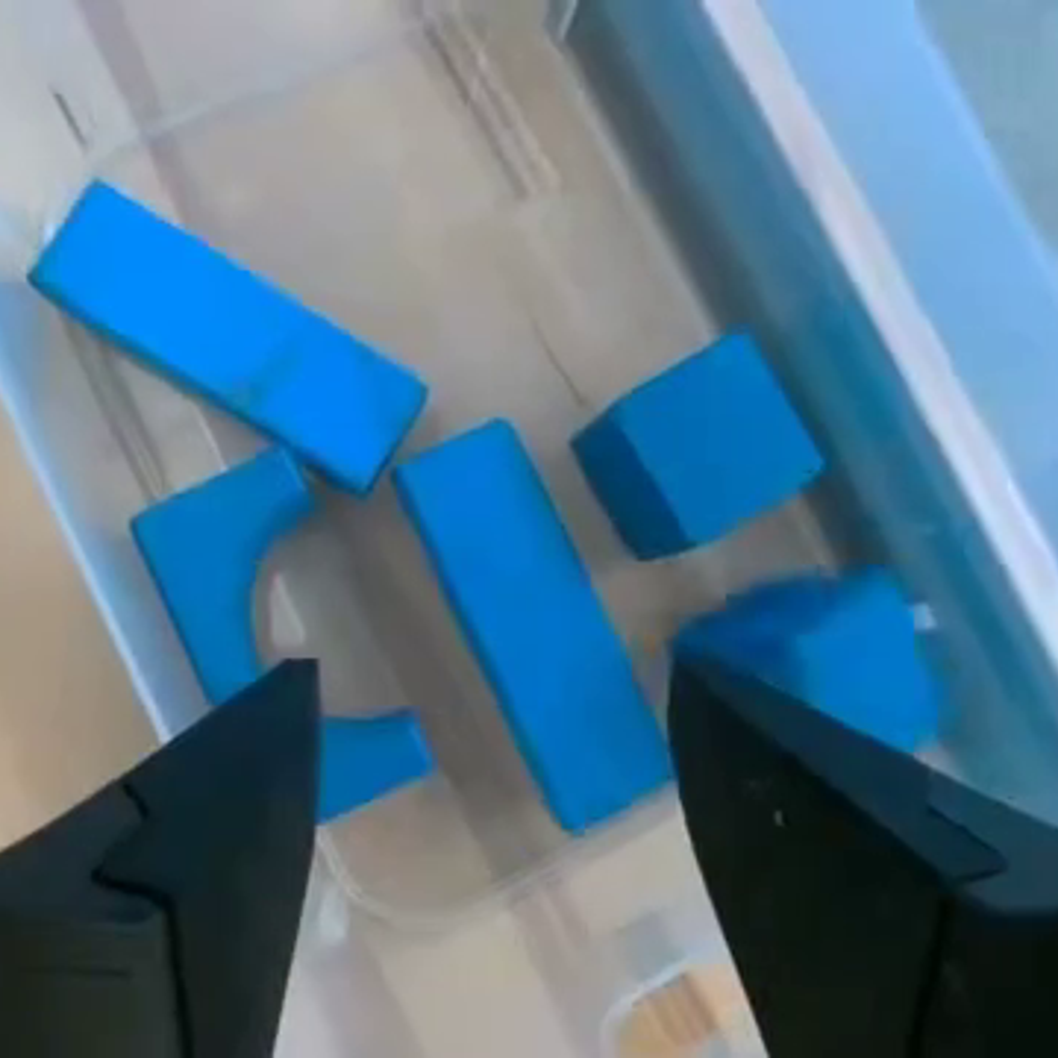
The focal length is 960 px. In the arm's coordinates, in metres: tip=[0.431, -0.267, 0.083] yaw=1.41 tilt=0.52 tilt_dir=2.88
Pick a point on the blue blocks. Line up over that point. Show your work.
Blue blocks: at (504, 615)
Spot straight below the gripper: (441, 690)
Error right in the picture ≈ 0.010 m
Error up in the picture ≈ 0.014 m
Picture right, in the arm's axes = (cos(yaw), sin(yaw)) = (cos(1.41), sin(1.41)) = (0.160, 0.987)
Picture up, in the arm's axes = (-sin(yaw), cos(yaw)) = (-0.987, 0.160)
Move = error right · picture right + error up · picture up = 0.010 · (0.160, 0.987) + 0.014 · (-0.987, 0.160) = (-0.012, 0.012) m
Target = tip + move = (0.431, -0.267) + (-0.012, 0.012) = (0.419, -0.255) m
Distance to move = √((-0.012)² + 0.012²) = 0.017 m
Lined up already (within 0.02 m)? 0.017 < 0.02, so yes
